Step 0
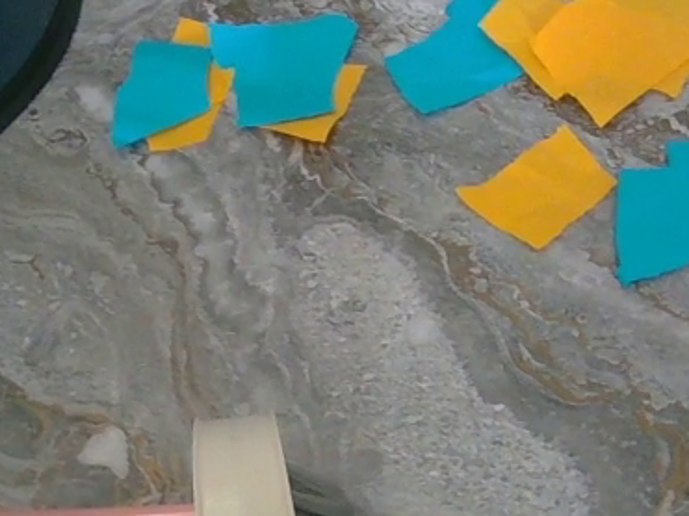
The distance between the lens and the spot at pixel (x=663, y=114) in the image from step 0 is 31.4 centimeters.
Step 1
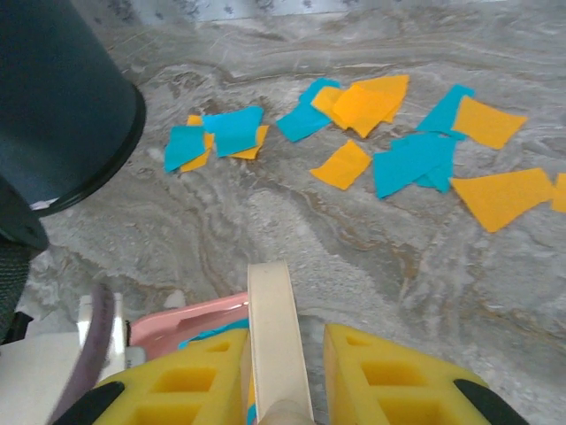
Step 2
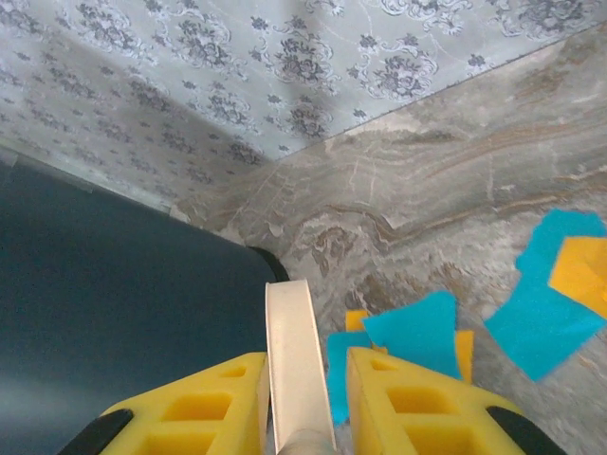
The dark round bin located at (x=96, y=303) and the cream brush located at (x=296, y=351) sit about 19.7 centimeters from each other.
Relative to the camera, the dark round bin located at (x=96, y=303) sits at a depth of 23.7 centimeters.
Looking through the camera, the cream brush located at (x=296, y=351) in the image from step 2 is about 9.3 centimeters away.
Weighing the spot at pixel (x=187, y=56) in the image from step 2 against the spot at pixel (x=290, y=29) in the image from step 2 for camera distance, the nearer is the spot at pixel (x=290, y=29) in the image from step 2.
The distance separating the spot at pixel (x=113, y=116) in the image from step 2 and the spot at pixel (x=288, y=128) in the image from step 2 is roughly 22.0 centimeters.
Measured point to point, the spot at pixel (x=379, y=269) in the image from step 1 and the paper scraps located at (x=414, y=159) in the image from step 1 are 11.3 centimeters apart.
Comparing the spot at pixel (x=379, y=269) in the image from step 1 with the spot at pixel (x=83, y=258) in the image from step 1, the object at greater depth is the spot at pixel (x=83, y=258) in the image from step 1.
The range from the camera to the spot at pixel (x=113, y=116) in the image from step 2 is 44.9 centimeters.
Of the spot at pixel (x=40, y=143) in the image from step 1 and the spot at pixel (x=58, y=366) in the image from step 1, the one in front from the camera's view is the spot at pixel (x=58, y=366) in the image from step 1.
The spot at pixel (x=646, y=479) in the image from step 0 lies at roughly 24.1 centimeters from the camera.
